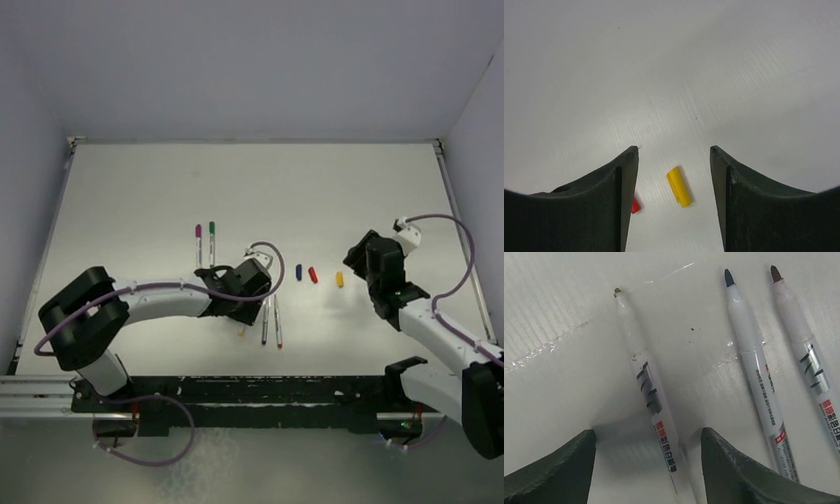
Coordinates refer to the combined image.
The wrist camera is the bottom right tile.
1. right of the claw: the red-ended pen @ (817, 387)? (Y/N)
Y
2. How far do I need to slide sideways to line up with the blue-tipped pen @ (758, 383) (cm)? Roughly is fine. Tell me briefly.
Approximately 5 centimetres to the right.
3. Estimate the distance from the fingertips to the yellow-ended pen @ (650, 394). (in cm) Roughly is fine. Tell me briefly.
My estimate: 2 centimetres.
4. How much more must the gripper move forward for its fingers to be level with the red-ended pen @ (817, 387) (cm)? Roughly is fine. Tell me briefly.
Roughly 1 centimetre.
